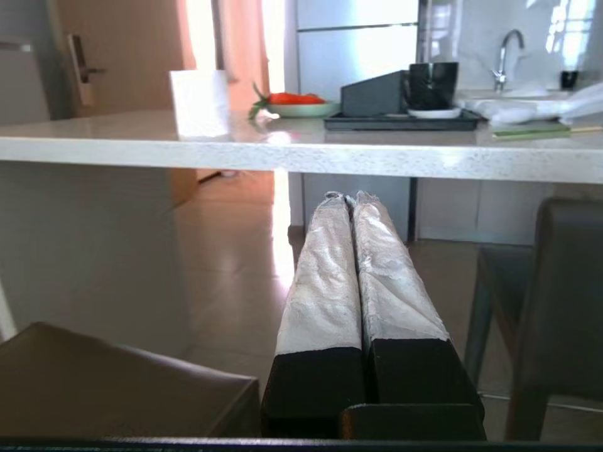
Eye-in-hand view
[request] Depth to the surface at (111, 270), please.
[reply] 112 cm
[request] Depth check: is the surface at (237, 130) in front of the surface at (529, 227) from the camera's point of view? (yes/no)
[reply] Yes
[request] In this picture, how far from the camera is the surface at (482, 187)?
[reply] 219 cm
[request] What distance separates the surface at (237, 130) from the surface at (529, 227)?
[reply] 204 cm
